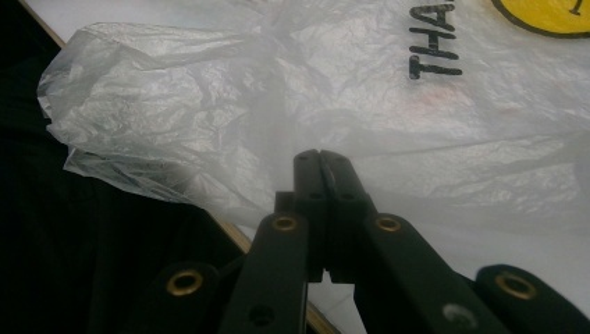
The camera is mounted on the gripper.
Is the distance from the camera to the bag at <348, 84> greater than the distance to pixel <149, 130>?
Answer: Yep.
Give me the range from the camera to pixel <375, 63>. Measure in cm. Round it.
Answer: About 17 centimetres.
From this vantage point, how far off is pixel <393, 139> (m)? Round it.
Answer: About 0.13 metres.
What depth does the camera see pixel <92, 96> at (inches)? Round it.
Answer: About 6 inches.
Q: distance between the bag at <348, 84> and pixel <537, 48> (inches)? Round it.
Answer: About 4 inches.
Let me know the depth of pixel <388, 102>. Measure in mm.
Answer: About 153 millimetres.
